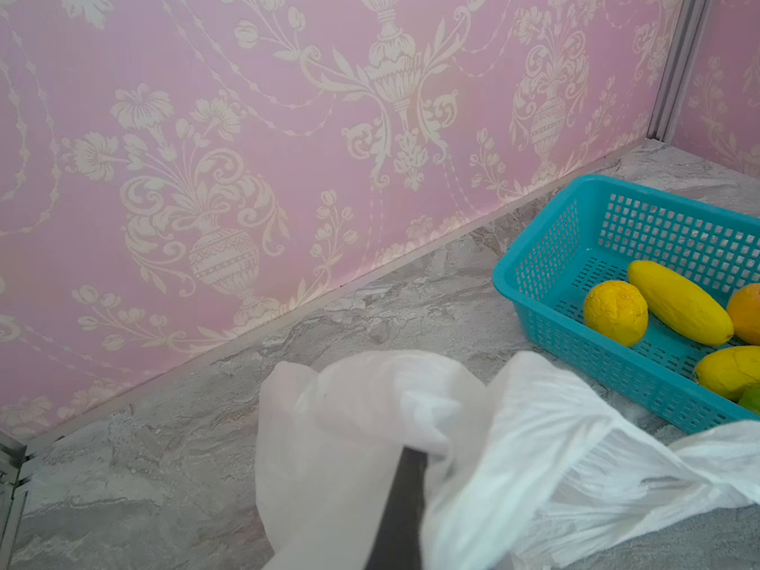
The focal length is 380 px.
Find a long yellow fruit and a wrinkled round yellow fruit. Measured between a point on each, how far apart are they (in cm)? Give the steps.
Long yellow fruit: at (685, 307), depth: about 45.6 cm
Wrinkled round yellow fruit: at (614, 309), depth: about 45.0 cm
Offset across the image: about 8.9 cm
Depth offset = 45.6 - 45.0 = 0.6 cm
Distance = sqrt(offset across the image^2 + depth offset^2) = sqrt(8.9^2 + 0.6^2) = 8.9 cm
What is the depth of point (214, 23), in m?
0.386
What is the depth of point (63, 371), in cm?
47.2
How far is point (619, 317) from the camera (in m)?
0.445
